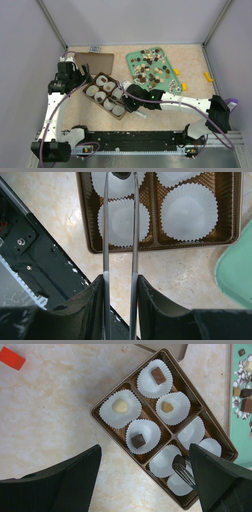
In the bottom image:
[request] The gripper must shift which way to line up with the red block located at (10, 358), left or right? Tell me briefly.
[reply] Easy: left.
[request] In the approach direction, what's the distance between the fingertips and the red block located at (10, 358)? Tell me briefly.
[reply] Estimated 17.6 cm.
